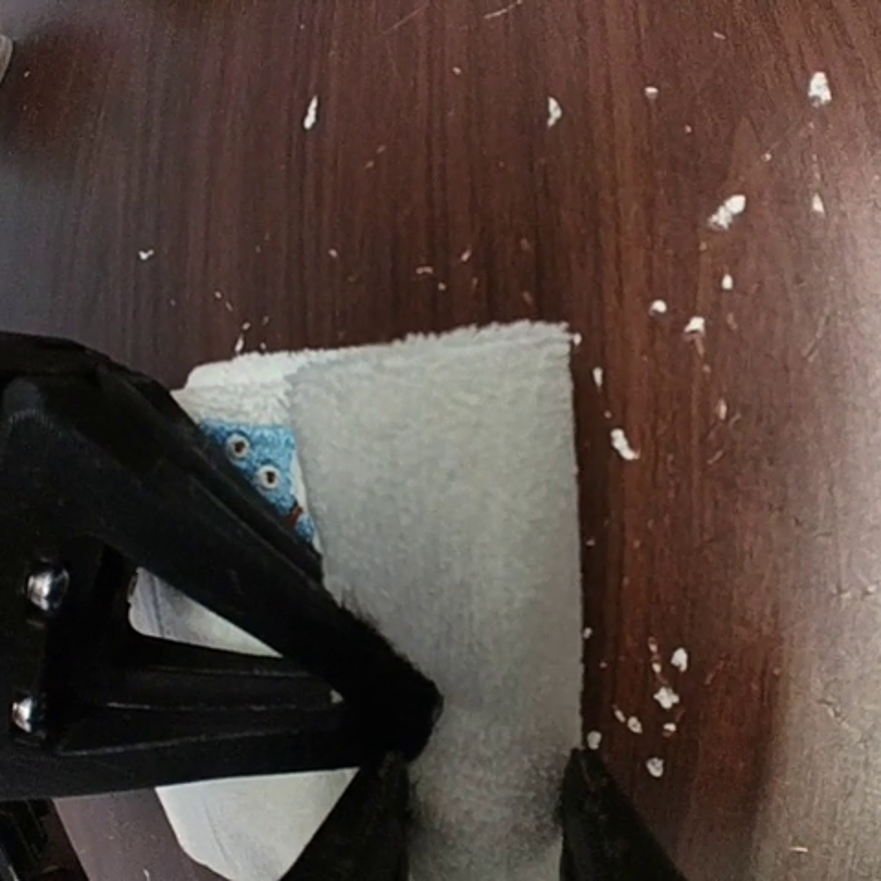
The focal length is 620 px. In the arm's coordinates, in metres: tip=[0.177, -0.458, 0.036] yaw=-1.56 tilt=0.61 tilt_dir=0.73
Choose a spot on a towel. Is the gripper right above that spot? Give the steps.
Towel: pixel (459, 496)
Spot straight below the gripper: (481, 778)
Gap right in the picture ≈ 0.003 m
Gap up in the picture ≈ 0.047 m
Picture right, in the arm's axes = (cos(yaw), sin(yaw)) = (cos(-1.56), sin(-1.56)) = (0.011, -1.000)
Picture up, in the arm's axes = (-sin(yaw), cos(yaw)) = (1.000, 0.011)
Move = gap right × picture right + gap up × picture up = 0.003 × (0.011, -1.000) + 0.047 × (1.000, 0.011) = (0.047, -0.002) m
Goal = tip + move = (0.177, -0.458) + (0.047, -0.002) = (0.224, -0.460) m
Distance to move = √(0.047² + (-0.002)²) = 0.047 m
Lined up (within 0.02 m)? 0.047 ≥ 0.02, so no
